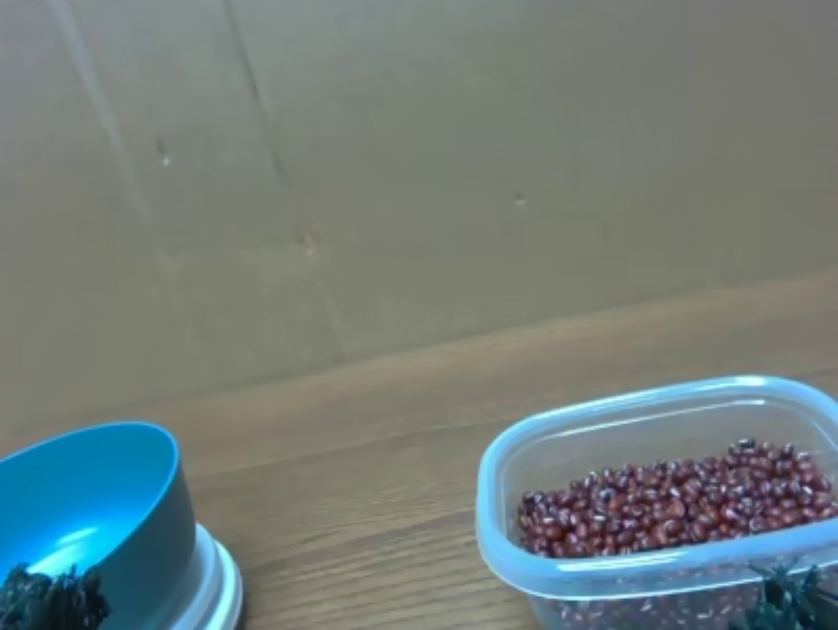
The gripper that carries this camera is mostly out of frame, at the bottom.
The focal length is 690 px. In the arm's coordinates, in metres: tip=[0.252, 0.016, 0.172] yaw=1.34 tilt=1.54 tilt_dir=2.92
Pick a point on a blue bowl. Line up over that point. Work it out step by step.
Blue bowl: at (81, 502)
Going straight down, the gripper lands: below the image
Error right in the image ~ -0.241 m
Error up in the image ~ 0.253 m
Image right, in the arm's axes = (cos(yaw), sin(yaw)) = (cos(1.34), sin(1.34)) = (0.229, 0.973)
Image up, in the arm's axes = (-sin(yaw), cos(yaw)) = (-0.973, 0.229)
Move = error right * image right + error up * image up = -0.241 * (0.229, 0.973) + 0.253 * (-0.973, 0.229) = (-0.301, -0.177) m
Goal = tip + move = (0.252, 0.016) + (-0.301, -0.177) = (-0.049, -0.161) m
Distance to move = sqrt((-0.301)**2 + (-0.177)**2) = 0.349 m
Already lined up (within 0.02 m)? 0.349 >= 0.02, so no
